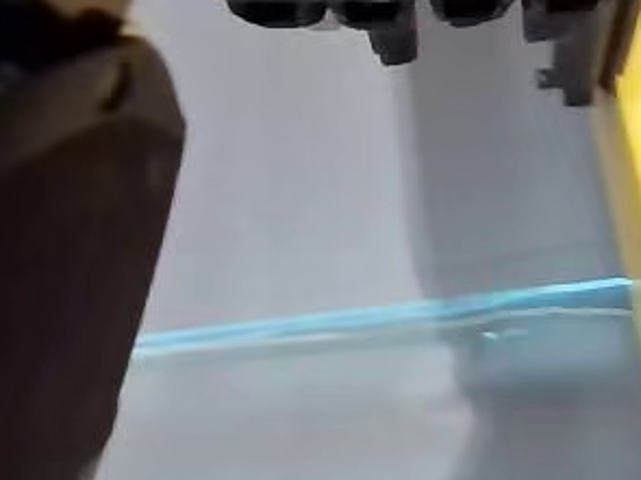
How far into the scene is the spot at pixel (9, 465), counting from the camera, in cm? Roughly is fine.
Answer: Depth: 7 cm.
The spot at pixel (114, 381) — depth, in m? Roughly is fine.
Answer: It's roughly 0.08 m from the lens.
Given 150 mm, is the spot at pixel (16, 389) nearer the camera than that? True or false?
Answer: true
